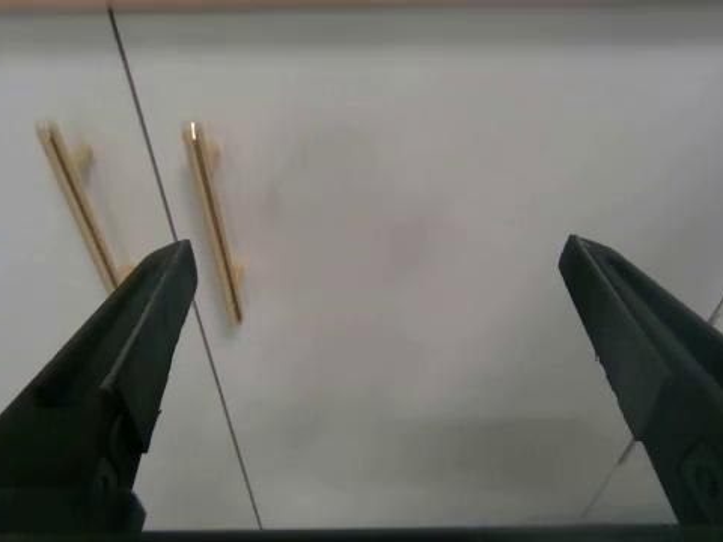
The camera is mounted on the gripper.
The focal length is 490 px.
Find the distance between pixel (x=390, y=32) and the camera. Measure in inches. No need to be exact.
Maybe 9 in.

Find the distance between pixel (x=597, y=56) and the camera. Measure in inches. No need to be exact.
Maybe 10 in.

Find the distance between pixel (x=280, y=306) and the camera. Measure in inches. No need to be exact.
Maybe 14 in.

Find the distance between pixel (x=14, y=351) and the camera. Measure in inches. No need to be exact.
Maybe 16 in.

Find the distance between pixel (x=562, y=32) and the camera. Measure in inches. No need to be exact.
Maybe 9 in.

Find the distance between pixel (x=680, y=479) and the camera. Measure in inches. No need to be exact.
Maybe 3 in.

